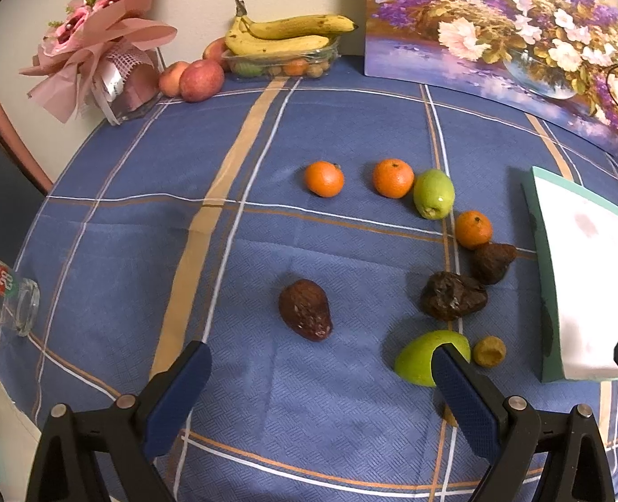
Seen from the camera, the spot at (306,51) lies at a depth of 0.332 m.
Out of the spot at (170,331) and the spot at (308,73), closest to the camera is the spot at (170,331).
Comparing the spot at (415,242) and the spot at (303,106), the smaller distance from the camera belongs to the spot at (415,242).
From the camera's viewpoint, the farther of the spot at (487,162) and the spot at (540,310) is the spot at (487,162).
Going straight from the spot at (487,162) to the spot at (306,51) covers 0.294 m.
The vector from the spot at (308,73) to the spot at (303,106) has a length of 0.093 m.
